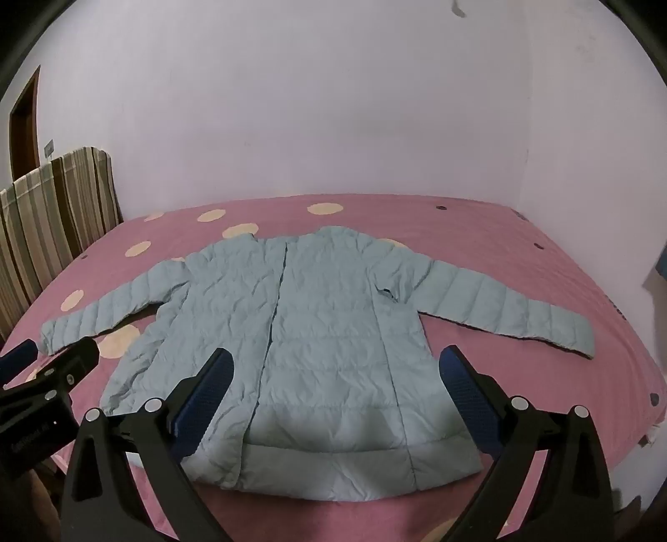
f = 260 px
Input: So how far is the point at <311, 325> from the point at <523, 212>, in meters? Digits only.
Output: 0.979
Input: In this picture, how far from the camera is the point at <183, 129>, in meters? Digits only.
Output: 0.718
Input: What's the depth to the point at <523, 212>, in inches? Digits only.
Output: 32.3
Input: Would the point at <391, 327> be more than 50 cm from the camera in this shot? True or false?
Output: false
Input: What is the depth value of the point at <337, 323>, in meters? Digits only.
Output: 0.365
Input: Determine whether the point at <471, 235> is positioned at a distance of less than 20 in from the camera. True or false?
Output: false
